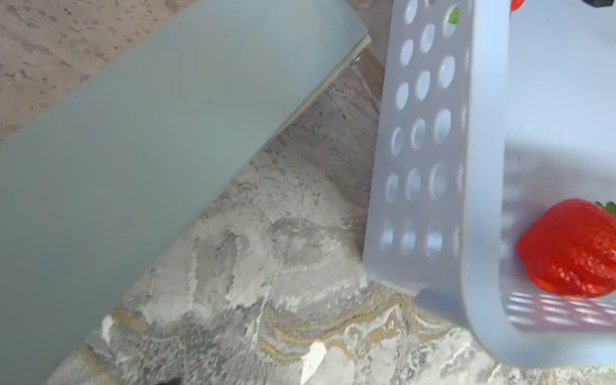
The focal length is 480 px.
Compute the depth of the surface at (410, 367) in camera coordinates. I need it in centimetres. 18.4 centimetres
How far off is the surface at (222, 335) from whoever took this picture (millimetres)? 164 millimetres
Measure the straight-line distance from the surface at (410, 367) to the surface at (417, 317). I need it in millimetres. 16 millimetres
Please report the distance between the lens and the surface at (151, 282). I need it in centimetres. 15.8 centimetres
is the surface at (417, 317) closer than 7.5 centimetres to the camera No
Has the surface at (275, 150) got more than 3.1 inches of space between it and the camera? Yes
